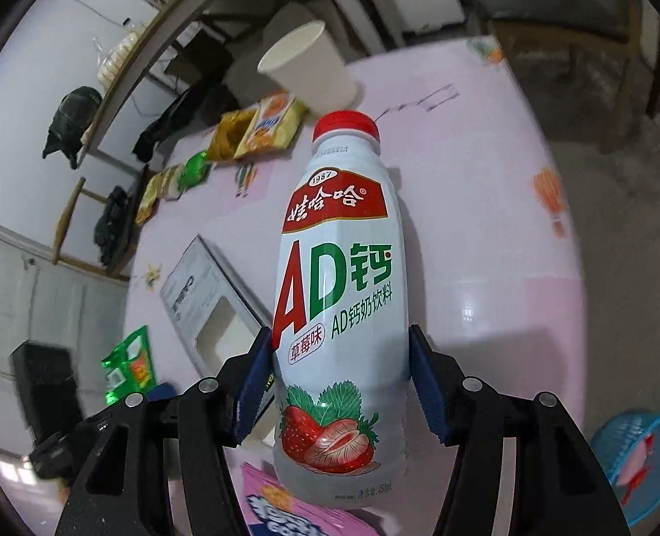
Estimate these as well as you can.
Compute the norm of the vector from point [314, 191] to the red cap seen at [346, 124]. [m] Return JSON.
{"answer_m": 0.05}

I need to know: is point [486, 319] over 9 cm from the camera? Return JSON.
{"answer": true}

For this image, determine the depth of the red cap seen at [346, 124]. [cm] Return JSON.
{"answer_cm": 13}

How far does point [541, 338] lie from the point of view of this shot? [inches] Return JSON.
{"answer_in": 4}

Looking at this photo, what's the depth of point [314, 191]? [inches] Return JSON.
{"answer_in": 4}

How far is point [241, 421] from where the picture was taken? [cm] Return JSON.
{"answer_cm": 7}

